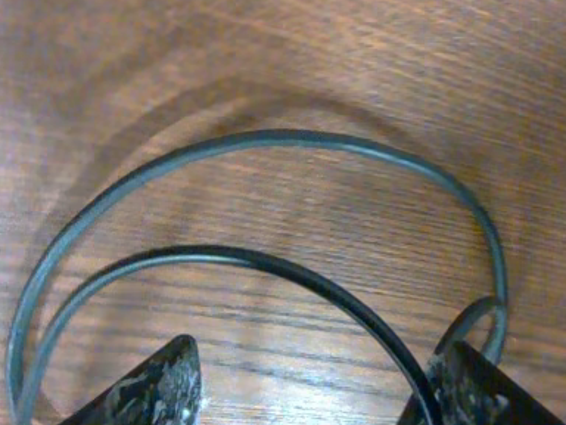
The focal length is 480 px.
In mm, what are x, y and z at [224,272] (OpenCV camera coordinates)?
(-16, 17, 137)

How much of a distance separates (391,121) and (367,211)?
27mm

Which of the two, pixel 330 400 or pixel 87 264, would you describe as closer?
pixel 87 264

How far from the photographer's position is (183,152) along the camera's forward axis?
123 mm

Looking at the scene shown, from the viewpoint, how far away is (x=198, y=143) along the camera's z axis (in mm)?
124

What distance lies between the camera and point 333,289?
0.468 ft

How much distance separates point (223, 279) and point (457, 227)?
0.071 metres

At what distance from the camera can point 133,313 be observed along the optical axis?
13.8 centimetres

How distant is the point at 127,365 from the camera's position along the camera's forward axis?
0.469ft

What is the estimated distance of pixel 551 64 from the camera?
0.422ft

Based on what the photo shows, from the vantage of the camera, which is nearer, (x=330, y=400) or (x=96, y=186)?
(x=96, y=186)

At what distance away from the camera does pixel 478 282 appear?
0.151 metres

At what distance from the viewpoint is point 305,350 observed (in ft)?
0.492

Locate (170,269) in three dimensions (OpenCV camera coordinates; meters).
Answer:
(-0.030, 0.015, 0.134)

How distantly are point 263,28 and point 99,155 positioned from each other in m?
0.051

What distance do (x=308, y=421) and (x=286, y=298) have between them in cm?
4.7

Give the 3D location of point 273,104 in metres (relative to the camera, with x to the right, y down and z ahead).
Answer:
(-0.002, -0.028, 0.123)

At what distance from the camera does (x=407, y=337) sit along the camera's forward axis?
0.154m

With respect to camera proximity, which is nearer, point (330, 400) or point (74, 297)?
point (74, 297)

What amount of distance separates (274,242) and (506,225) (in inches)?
2.88
